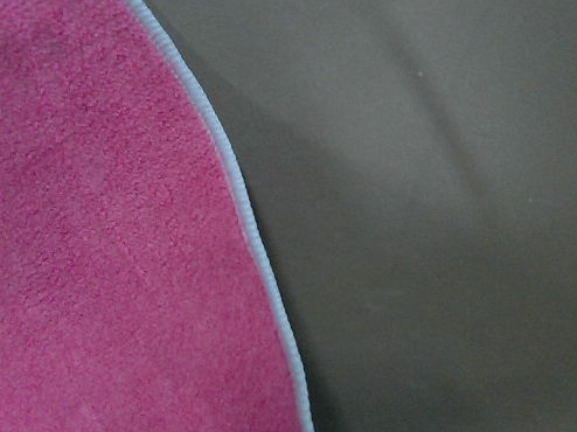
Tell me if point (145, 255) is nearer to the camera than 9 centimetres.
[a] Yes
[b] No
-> b
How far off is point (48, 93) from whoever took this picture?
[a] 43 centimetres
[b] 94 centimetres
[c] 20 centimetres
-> c
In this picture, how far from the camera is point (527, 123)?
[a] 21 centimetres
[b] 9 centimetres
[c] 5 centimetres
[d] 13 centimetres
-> a
